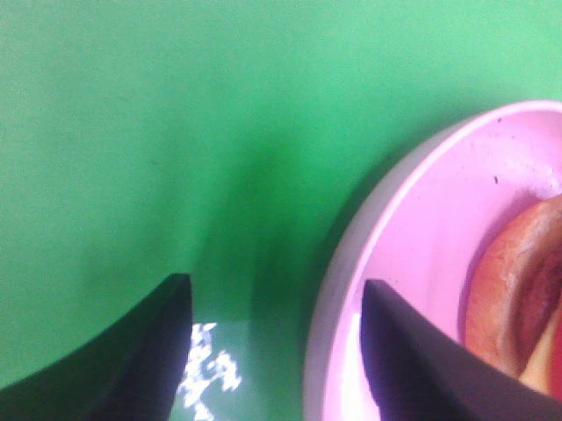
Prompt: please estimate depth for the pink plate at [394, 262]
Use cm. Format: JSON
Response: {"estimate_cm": 16}

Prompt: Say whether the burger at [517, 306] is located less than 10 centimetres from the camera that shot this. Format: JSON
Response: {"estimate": false}

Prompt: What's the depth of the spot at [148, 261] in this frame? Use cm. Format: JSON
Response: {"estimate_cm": 13}

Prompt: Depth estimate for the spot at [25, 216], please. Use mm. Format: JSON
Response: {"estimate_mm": 123}

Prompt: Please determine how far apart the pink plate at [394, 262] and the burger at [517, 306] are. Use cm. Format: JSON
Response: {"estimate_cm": 5}

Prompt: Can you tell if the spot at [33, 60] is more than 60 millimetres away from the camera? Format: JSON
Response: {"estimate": true}

